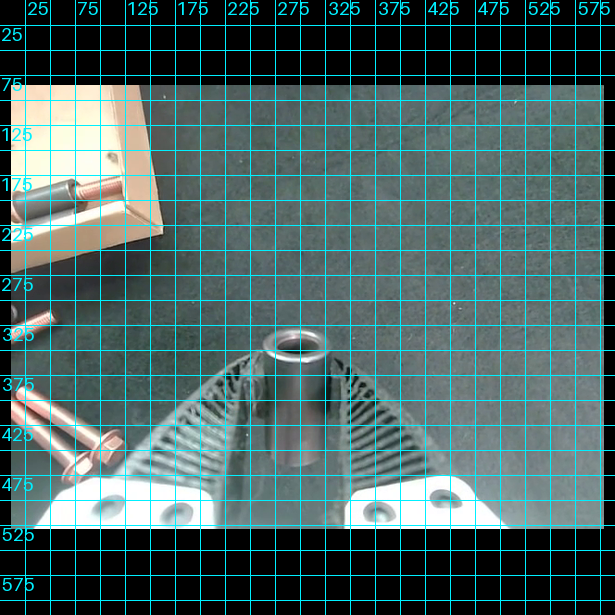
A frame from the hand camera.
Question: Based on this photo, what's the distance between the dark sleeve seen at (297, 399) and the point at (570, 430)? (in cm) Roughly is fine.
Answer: About 17 cm.

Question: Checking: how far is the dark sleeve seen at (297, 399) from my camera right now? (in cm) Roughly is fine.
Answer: About 12 cm.

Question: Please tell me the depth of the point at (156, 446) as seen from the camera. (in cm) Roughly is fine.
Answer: About 9 cm.

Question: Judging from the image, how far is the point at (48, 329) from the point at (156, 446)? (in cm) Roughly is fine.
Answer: About 22 cm.

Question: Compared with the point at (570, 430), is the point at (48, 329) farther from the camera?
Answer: Yes.

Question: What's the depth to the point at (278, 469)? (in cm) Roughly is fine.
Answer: About 23 cm.

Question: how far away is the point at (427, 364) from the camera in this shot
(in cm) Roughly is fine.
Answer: About 23 cm.

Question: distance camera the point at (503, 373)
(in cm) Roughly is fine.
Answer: About 22 cm.

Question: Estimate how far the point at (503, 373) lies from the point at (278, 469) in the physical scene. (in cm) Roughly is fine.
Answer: About 13 cm.

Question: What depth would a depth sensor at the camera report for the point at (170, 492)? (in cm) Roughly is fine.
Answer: About 8 cm.

